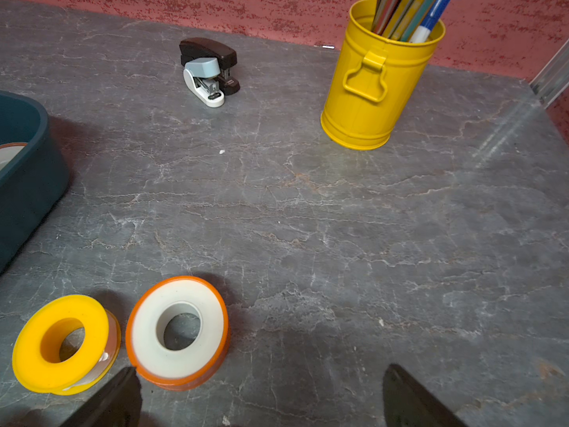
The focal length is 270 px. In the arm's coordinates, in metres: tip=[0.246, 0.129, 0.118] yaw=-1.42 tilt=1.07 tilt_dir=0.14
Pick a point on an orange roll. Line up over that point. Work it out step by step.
Orange roll: pixel (178, 326)
Going straight down, the gripper lands at: (254, 405)
Gap right in the picture ≈ -0.061 m
Gap up in the picture ≈ 0.049 m
Picture right, in the arm's axes = (cos(yaw), sin(yaw)) = (cos(-1.42), sin(-1.42)) = (0.150, -0.989)
Picture up, in the arm's axes = (-sin(yaw), cos(yaw)) = (0.989, 0.150)
Move = gap right × picture right + gap up × picture up = -0.061 × (0.150, -0.989) + 0.049 × (0.989, 0.150) = (0.039, 0.068) m
New position = tip + move = (0.246, 0.129) + (0.039, 0.068) = (0.285, 0.197) m
Length of the move = √(0.039² + 0.068²) = 0.078 m
Already lined up (within 0.02 m)? 0.078 ≥ 0.02, so no
